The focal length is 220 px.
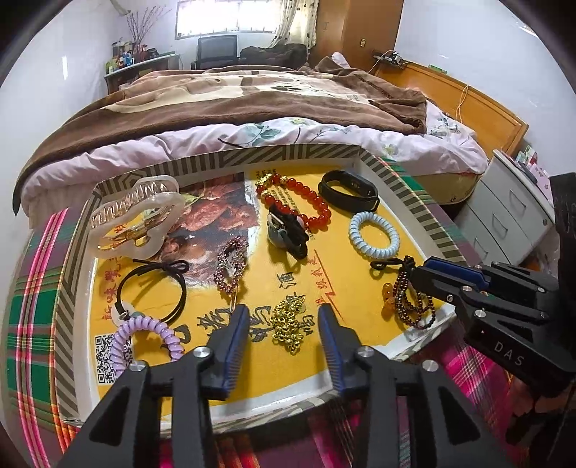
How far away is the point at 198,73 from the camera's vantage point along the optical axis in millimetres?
1144

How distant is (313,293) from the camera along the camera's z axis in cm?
15.6

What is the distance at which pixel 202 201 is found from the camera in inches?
8.03

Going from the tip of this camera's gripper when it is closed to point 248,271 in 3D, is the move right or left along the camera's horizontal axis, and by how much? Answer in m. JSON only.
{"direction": "left", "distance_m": 0.027}

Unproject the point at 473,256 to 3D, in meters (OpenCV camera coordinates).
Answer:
(0.242, 0.006, 0.208)

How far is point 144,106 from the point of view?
0.520m

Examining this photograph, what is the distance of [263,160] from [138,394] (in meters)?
0.239

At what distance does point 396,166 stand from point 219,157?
276 millimetres

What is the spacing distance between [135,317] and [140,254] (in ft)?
0.195

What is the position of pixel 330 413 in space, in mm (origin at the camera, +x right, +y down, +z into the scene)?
(28, 101, 110)

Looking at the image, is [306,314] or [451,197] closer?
[306,314]

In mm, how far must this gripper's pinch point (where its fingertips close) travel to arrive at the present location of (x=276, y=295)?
23

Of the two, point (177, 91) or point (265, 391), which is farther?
point (177, 91)

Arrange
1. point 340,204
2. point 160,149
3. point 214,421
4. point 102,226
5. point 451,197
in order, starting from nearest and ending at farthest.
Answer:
1. point 214,421
2. point 102,226
3. point 340,204
4. point 160,149
5. point 451,197

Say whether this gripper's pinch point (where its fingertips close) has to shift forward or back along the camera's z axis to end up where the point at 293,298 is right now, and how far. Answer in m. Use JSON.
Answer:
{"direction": "forward", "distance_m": 0.022}

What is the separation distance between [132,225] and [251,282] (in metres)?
0.119

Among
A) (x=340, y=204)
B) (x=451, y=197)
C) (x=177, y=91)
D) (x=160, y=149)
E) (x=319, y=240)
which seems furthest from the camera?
(x=451, y=197)

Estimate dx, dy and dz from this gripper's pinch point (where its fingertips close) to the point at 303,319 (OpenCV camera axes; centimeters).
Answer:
(1.2, 1.0, 1.4)

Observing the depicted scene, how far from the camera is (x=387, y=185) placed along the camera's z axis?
9.08 inches

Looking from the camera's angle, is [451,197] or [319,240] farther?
[451,197]

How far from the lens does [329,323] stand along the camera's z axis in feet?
0.314

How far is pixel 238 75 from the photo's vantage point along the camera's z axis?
968 millimetres

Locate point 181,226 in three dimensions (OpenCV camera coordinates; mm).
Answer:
(-93, -22, 182)

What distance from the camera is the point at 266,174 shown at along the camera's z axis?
0.742 ft

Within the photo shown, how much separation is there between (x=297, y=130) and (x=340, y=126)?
0.450 ft

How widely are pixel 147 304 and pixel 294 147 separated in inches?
8.57

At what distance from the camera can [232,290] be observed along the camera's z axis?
14.9cm
